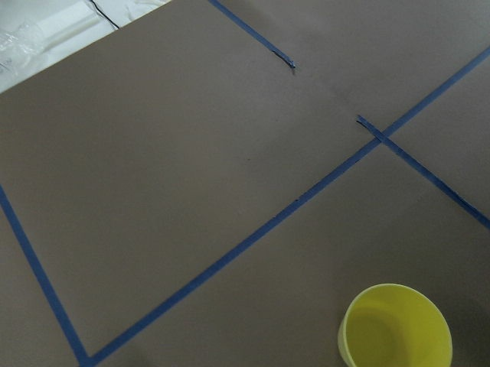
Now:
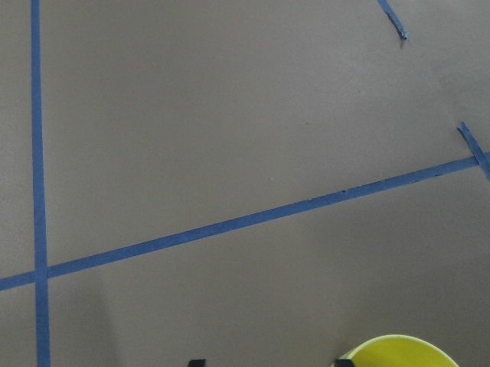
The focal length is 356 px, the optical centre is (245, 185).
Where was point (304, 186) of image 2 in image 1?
[266, 208]
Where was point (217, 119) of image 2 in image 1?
[178, 182]
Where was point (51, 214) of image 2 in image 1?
[73, 313]
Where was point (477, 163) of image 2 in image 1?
[380, 141]
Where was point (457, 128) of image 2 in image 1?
[356, 120]
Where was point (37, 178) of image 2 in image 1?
[47, 289]
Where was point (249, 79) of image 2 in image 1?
[189, 140]
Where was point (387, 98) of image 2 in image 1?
[299, 117]
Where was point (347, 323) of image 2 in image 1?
[338, 296]
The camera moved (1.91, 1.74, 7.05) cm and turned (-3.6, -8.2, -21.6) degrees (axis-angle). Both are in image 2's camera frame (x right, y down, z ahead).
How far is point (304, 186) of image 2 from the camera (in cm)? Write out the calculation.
Match in image 1: (266, 208)
Lens distortion: small
With the camera's turn undone = (266, 208) rotated by (3.6, 8.2, 21.6) degrees = (311, 202)
Shift in y = 202 - 186 = 16 px
Pixels from centre = 202 - 185 = 17 px
Depth = (focal length * move down - pixels from centre * move ahead) / shift = (356 * 1.74 - 17 * 7.05) / 16 = (619.44 - 119.85) / 16 = 499.59 / 16 = 31.2 cm
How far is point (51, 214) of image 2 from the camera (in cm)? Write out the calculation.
Match in image 1: (73, 313)
Lens distortion: small
With the camera's turn undone = (73, 313) rotated by (3.6, 8.2, 21.6) degrees = (105, 224)
Shift in x = 105 - 51 = 54 px
Pixels from centre = 105 - 245 = -140 px
Depth = (focal length * move right - pixels from centre * move ahead) / shift = (356 * 1.91 - (-140) * 7.05) / 54 = (679.96 - (-987)) / 54 = 1666.96 / 54 = 30.9 cm
